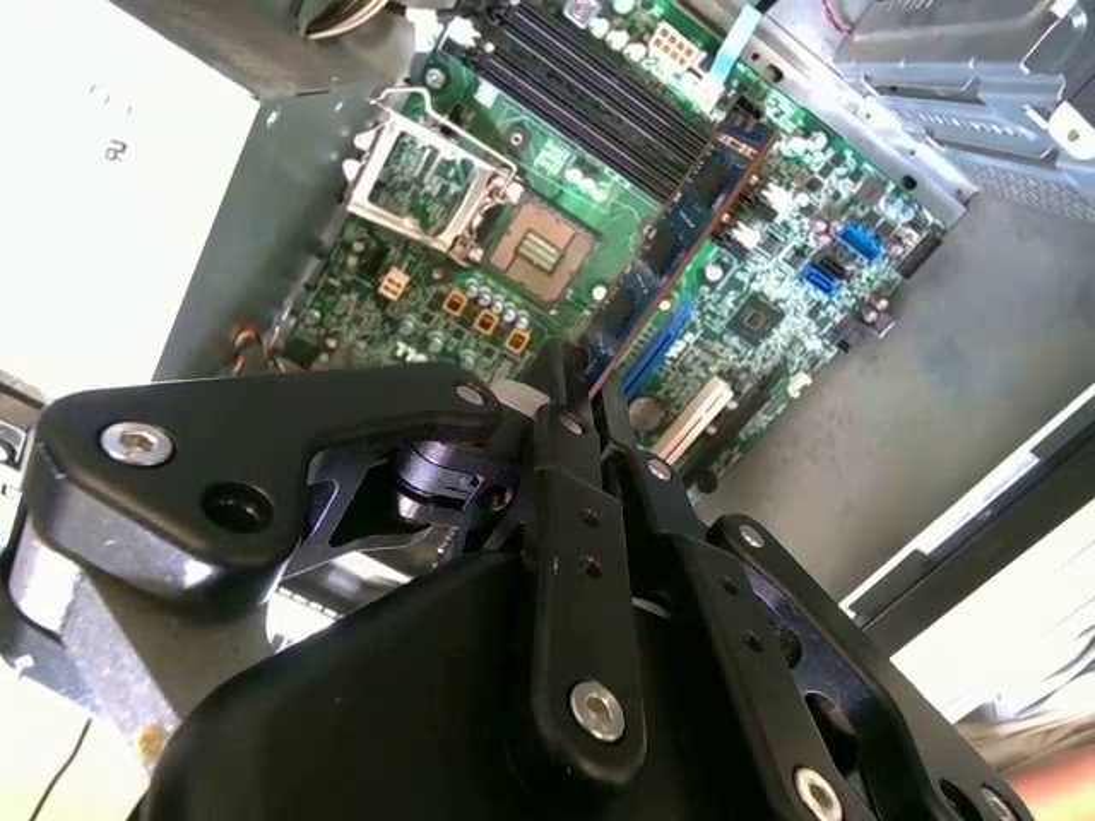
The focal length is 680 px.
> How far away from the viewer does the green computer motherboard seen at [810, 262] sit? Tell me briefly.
About 0.328m.
